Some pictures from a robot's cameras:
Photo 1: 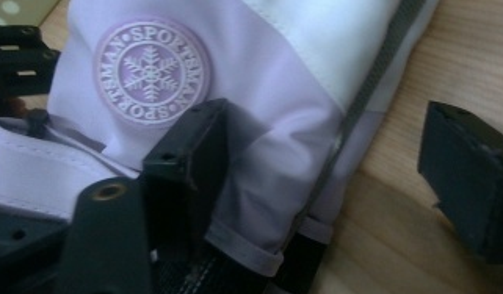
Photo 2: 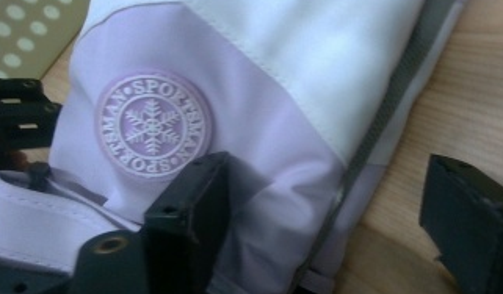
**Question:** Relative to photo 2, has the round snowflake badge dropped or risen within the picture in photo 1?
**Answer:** risen

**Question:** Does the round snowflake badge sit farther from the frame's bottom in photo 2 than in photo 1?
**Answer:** no

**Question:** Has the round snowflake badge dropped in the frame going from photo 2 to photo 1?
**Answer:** no

